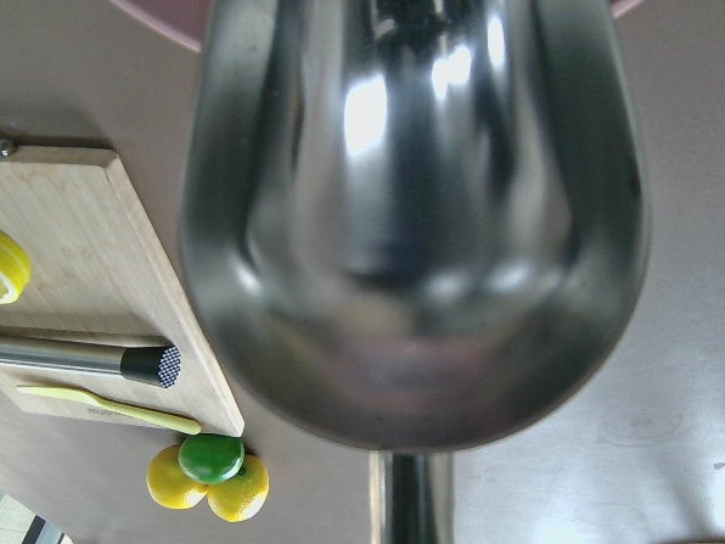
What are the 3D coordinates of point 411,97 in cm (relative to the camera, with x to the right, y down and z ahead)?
(1.2, -4.4, 14.3)

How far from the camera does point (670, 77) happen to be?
24.1cm

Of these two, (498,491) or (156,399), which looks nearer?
(156,399)

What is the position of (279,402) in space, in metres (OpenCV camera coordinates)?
(-0.020, 0.032, 0.138)

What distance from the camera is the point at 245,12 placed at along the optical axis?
5.67 inches

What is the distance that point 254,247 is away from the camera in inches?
5.40

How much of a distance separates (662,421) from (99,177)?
43.7cm

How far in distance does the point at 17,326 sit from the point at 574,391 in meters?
0.442

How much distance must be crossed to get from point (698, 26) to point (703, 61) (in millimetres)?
16

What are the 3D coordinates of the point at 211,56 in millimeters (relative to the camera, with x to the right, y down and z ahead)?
(-39, -56, 146)

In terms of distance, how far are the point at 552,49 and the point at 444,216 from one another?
0.170 feet

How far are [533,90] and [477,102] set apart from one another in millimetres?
14

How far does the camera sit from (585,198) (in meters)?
0.147

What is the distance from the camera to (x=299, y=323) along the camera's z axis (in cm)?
13.4

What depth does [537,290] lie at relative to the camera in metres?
0.138

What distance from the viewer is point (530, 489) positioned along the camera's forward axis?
0.577m

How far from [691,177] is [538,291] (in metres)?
0.187

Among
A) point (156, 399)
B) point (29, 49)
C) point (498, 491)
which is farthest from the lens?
point (498, 491)

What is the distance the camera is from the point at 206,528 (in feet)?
2.842

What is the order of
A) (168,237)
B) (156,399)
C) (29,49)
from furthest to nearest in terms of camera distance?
(156,399)
(168,237)
(29,49)

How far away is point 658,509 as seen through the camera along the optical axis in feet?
1.856

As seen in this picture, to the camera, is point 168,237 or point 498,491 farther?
point 498,491

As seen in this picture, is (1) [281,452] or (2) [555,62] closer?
(2) [555,62]
